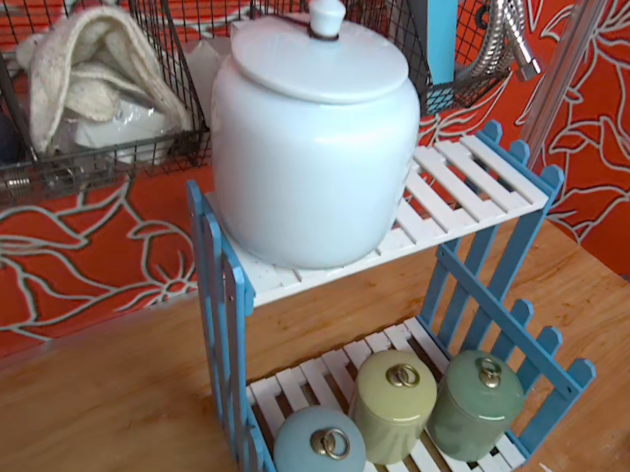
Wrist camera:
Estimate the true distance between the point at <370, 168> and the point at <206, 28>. 0.309 meters
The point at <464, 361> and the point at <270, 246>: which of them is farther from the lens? the point at <464, 361>
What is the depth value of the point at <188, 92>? 0.351 meters
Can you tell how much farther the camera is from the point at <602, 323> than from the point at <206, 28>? 0.195 meters
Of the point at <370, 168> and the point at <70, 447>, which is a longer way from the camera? the point at <70, 447>
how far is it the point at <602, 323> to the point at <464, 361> 0.348 meters
